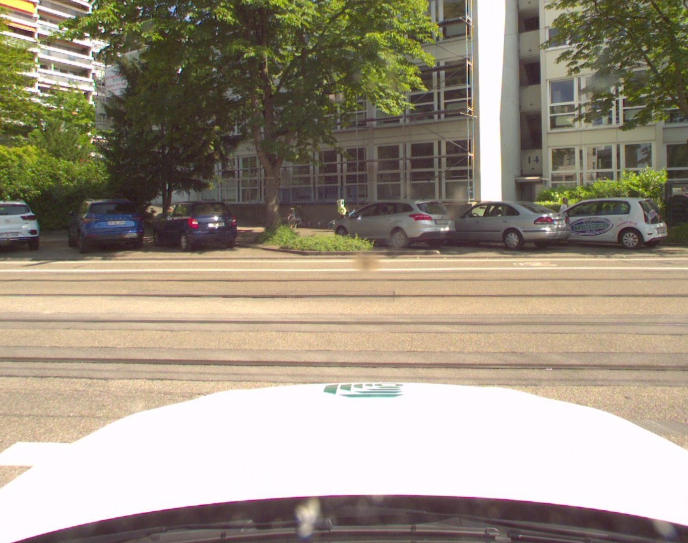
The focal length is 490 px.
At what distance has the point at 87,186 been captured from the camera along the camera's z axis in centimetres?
2173

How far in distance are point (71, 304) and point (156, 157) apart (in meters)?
13.8

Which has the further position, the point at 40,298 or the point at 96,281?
the point at 96,281

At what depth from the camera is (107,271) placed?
11109 mm

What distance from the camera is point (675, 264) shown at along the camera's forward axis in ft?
33.8

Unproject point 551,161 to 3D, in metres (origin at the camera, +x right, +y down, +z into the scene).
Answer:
(11.50, -6.02, 26.25)

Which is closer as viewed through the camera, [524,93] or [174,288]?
[174,288]

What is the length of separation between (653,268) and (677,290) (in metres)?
2.58

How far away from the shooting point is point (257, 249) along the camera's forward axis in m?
15.0

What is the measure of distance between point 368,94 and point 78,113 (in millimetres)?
43703

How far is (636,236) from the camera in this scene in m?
13.3

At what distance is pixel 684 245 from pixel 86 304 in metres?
15.4

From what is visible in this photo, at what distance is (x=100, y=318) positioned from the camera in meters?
6.39

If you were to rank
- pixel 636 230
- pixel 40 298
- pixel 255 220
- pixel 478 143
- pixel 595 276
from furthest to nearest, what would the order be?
pixel 255 220, pixel 478 143, pixel 636 230, pixel 595 276, pixel 40 298

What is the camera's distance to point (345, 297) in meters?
7.31

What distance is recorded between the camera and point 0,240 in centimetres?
1494

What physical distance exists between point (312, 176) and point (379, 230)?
41.6 feet

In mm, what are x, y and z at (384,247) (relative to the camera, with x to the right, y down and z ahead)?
(1177, -729, 14195)

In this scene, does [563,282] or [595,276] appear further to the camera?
[595,276]

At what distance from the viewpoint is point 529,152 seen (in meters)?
27.5

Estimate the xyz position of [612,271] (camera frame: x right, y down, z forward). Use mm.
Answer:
(5012, -12, 9106)

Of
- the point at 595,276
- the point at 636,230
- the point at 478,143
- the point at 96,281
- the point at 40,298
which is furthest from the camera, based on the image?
the point at 478,143

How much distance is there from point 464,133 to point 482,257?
35.9ft
